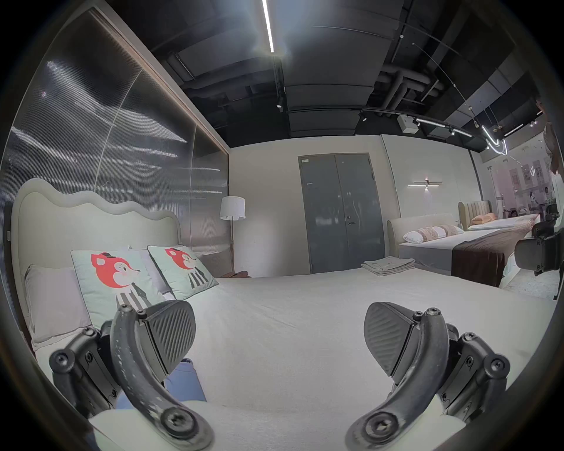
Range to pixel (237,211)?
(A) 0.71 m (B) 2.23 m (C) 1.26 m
B
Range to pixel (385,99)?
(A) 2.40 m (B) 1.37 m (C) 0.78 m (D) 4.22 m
A
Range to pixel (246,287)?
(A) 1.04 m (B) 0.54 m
A
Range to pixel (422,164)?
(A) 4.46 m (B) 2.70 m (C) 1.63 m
B
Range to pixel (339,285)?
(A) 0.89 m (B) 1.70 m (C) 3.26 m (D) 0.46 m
A
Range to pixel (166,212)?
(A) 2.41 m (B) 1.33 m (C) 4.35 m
B
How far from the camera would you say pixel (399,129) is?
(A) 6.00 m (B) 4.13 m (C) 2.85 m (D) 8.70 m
C
